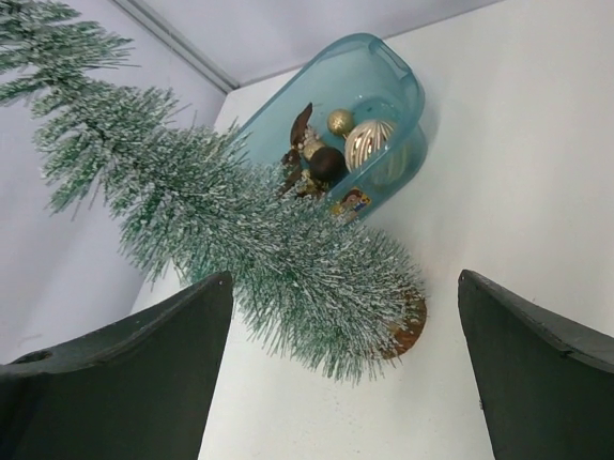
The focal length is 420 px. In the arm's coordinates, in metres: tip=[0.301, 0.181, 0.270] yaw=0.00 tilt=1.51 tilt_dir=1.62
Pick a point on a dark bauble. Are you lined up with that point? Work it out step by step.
Dark bauble: at (326, 166)
Spot straight below the gripper: (542, 406)
Offset right in the image ≈ -0.175 m
Offset up in the image ≈ 0.304 m
Image right, in the arm's axes = (cos(yaw), sin(yaw)) = (cos(0.00), sin(0.00)) = (1.000, 0.000)
Image up, in the arm's axes = (-sin(yaw), cos(yaw)) = (0.000, 1.000)
Move = offset right × image right + offset up × image up = -0.175 × (1.000, 0.000) + 0.304 × (0.000, 1.000) = (-0.175, 0.304) m
Goal = tip + move = (0.301, 0.181) + (-0.175, 0.304) = (0.126, 0.485) m
Length of the move = √((-0.175)² + 0.304²) = 0.351 m
Lined up (within 0.02 m)? 0.351 ≥ 0.02, so no
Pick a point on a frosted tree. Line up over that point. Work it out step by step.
Frosted tree: at (324, 285)
Spot straight below the gripper: (542, 406)
Offset right in the image ≈ -0.100 m
Offset up in the image ≈ 0.075 m
Image right, in the arm's axes = (cos(yaw), sin(yaw)) = (cos(0.00), sin(0.00)) = (1.000, 0.000)
Image up, in the arm's axes = (-sin(yaw), cos(yaw)) = (0.000, 1.000)
Move = offset right × image right + offset up × image up = -0.100 × (1.000, 0.000) + 0.075 × (0.000, 1.000) = (-0.100, 0.075) m
Goal = tip + move = (0.301, 0.181) + (-0.100, 0.075) = (0.201, 0.256) m
Length of the move = √((-0.100)² + 0.075²) = 0.125 m
Lined up already (within 0.02 m)? 0.125 ≥ 0.02, so no
